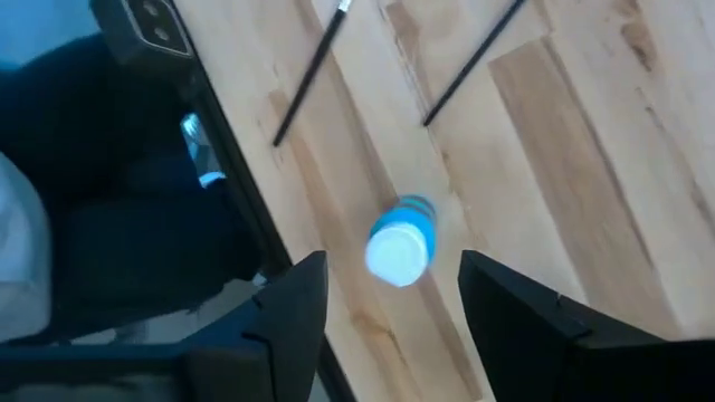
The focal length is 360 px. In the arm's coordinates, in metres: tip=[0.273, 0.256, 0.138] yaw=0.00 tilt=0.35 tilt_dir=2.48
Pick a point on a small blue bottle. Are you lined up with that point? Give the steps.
Small blue bottle: at (399, 242)
Spot straight below the gripper: (425, 221)
Gap right in the image ≈ -0.009 m
Gap up in the image ≈ -0.007 m
Image right, in the arm's axes = (cos(yaw), sin(yaw)) = (cos(0.00), sin(0.00)) = (1.000, 0.000)
Image up, in the arm's axes = (-sin(yaw), cos(yaw)) = (0.000, 1.000)
Move = gap right · image right + gap up · image up = -0.009 · (1.000, 0.000) + (-0.007) · (0.000, 1.000) = (-0.009, -0.007) m
Goal = tip + move = (0.273, 0.256) + (-0.009, -0.007) = (0.264, 0.249) m
Length of the move = √((-0.009)² + (-0.007)²) = 0.011 m
Lined up (within 0.02 m)? 0.011 < 0.02, so yes
